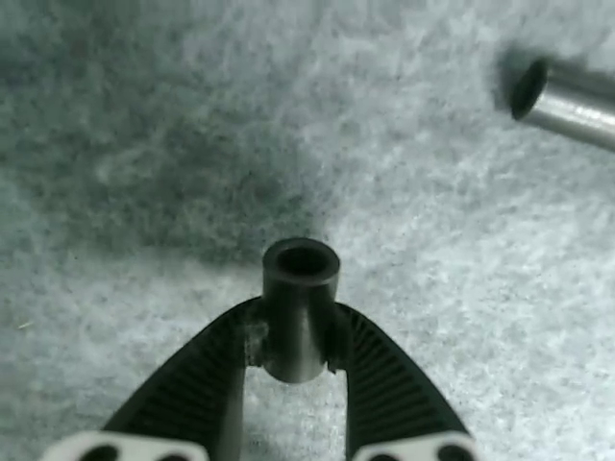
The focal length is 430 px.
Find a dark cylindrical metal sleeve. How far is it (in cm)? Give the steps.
Pixel: (569, 101)
Endpoints: (560, 132), (580, 70)
Size in pixels = √((580 − 560)² + (132 − 70)²) = 65 px
True size ≈ 1.7 cm
Distance = focal length × true size / size in pixels = 430 × 1.7 / 65 = 11.2 cm
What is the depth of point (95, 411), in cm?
16.2
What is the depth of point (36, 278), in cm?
14.9
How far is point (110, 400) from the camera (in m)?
0.161
